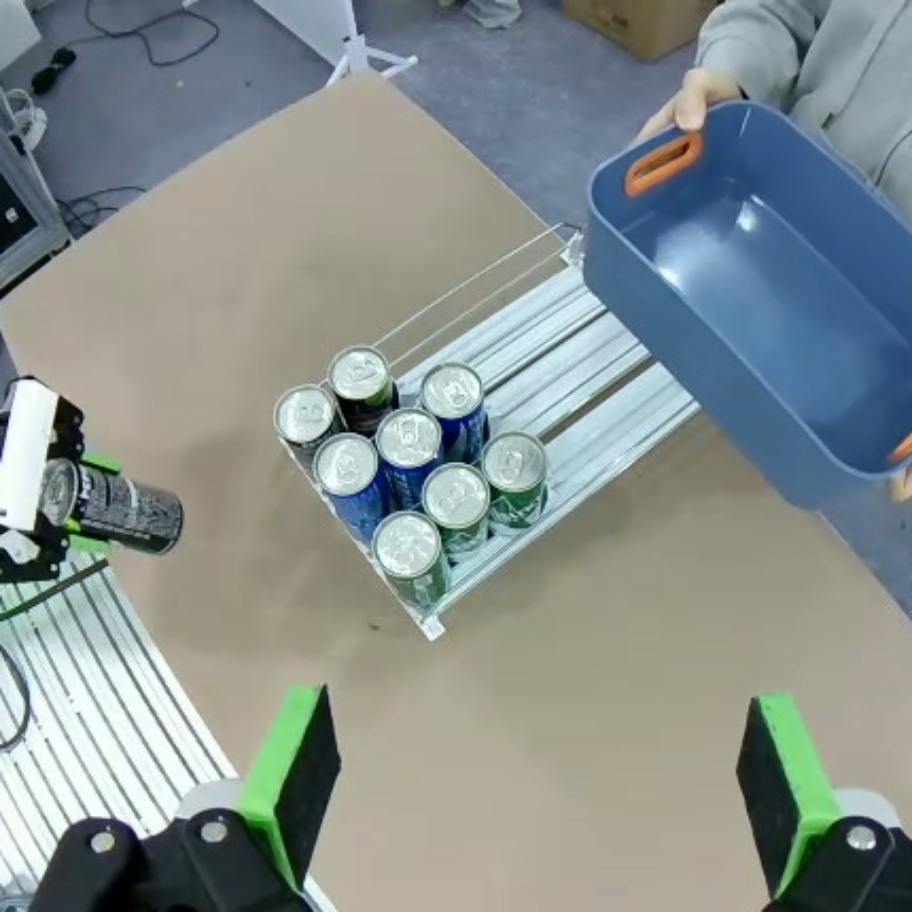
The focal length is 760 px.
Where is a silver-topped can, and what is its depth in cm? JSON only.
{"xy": [457, 488], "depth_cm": 57.8}
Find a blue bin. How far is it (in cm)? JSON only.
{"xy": [764, 274], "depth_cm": 62.6}
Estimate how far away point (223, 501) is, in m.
0.716
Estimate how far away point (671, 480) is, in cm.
73.5
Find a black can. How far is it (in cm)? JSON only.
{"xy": [94, 503], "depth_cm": 46.6}
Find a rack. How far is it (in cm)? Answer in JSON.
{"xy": [565, 372], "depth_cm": 76.3}
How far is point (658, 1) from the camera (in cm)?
185.1
